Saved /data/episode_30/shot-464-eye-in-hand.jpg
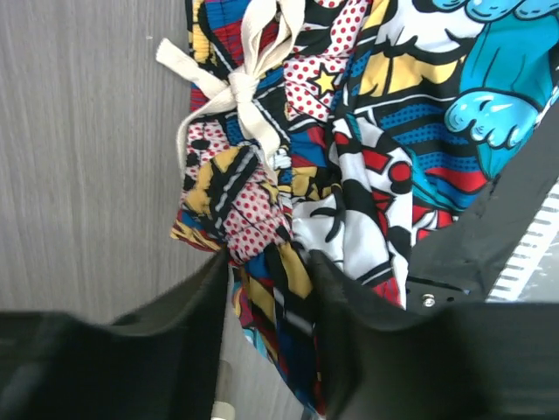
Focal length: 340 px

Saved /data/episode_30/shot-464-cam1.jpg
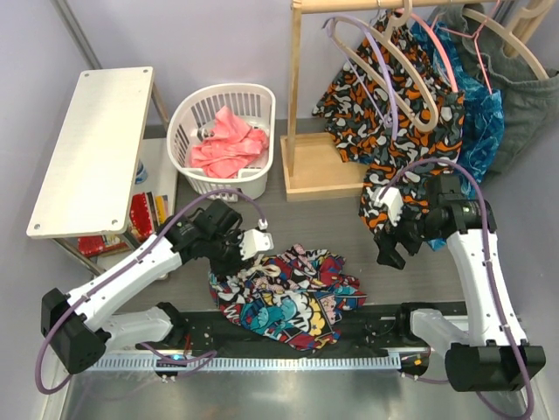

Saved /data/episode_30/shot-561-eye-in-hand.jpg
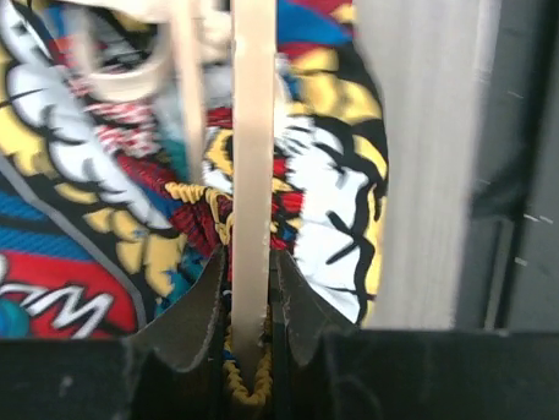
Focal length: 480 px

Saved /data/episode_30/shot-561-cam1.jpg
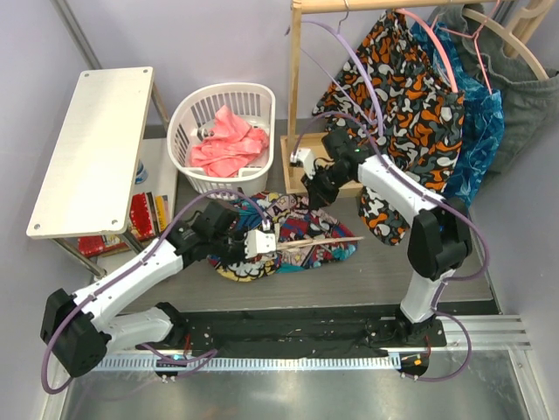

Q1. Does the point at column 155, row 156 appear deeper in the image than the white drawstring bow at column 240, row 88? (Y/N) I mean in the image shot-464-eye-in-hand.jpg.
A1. Y

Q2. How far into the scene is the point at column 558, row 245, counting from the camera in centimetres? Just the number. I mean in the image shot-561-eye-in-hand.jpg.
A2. 23.0

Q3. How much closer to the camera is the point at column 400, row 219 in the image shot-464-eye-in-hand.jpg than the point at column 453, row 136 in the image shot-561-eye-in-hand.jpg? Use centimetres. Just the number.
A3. 3.1

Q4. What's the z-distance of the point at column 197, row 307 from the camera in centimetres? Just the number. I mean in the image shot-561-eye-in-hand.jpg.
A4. 9.6

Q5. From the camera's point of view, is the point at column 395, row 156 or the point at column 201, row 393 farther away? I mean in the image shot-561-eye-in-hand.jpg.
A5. point at column 395, row 156

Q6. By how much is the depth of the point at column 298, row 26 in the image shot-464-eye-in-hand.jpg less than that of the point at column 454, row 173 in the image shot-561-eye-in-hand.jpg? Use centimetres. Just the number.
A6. 3.5

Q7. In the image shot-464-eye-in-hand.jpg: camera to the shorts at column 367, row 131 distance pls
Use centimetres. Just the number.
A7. 20.9

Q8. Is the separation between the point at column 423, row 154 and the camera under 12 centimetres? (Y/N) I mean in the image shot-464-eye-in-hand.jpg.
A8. N

